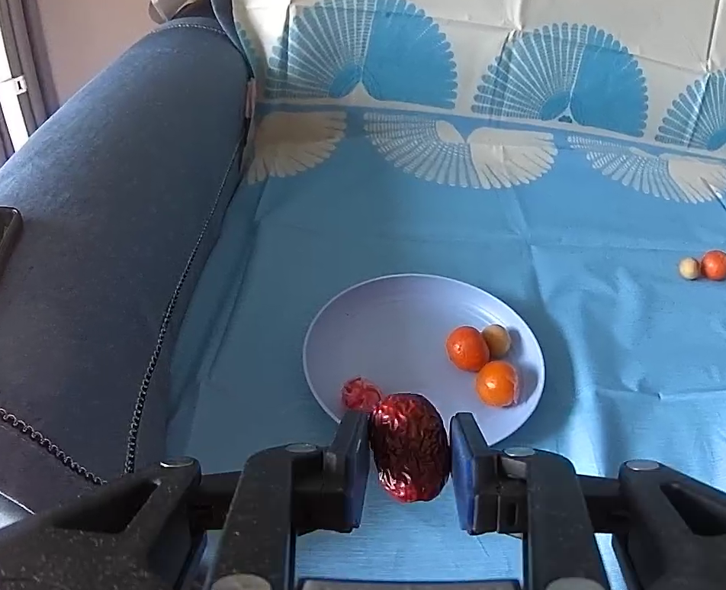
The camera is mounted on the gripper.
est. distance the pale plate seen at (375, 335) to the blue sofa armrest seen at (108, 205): 24.5 centimetres
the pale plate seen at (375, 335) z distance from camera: 48.5 centimetres
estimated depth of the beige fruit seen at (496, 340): 46.8 centimetres
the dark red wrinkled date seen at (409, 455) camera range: 13.3 centimetres
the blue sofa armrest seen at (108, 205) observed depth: 40.4 centimetres
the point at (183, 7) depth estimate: 73.7 centimetres
